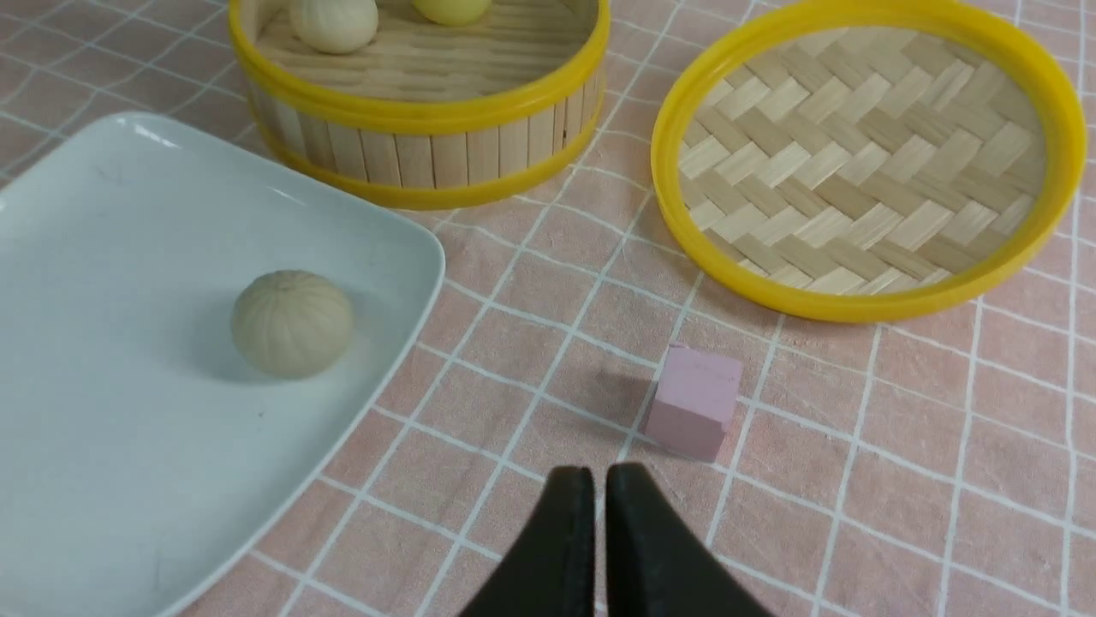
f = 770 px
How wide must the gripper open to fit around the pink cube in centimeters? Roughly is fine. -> Approximately 3 centimeters
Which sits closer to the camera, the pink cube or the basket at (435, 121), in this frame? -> The pink cube
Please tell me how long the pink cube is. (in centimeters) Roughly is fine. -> Approximately 5 centimeters
